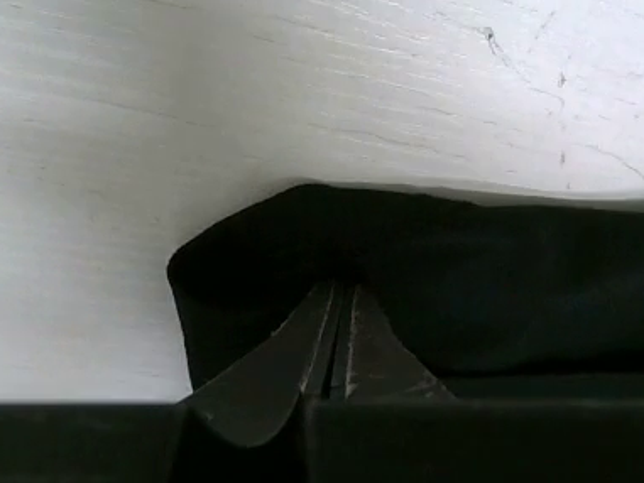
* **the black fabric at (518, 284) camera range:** 15.0 cm.
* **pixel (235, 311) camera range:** 14.8 cm.
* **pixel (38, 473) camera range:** 3.4 cm.
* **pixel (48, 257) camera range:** 14.5 cm.
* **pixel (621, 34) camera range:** 12.4 cm.
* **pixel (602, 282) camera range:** 15.0 cm.
